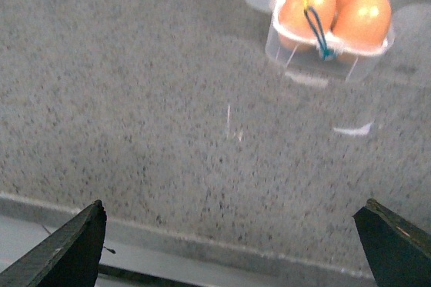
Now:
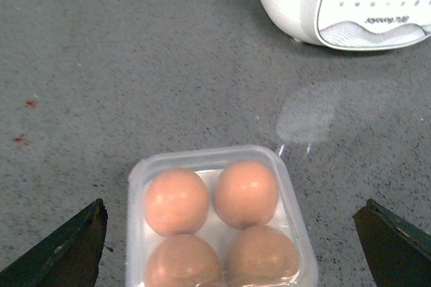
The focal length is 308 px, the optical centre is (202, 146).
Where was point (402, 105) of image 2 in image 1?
out of view
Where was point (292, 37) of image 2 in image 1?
out of view
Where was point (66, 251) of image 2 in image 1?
on the gripper
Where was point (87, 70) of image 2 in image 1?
out of view
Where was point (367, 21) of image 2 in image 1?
out of view
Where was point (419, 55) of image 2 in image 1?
out of view
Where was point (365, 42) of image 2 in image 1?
out of view
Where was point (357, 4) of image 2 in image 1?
out of view
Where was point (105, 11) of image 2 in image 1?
out of view
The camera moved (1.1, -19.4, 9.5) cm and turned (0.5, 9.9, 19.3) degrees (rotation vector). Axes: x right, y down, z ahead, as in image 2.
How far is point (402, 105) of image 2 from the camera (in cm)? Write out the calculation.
In image 1: out of view, so can't triangulate
Depth by eye ≈ 30.9 cm
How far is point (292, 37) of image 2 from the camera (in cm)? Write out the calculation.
In image 1: out of view, so can't triangulate
Depth by eye ≈ 36.5 cm
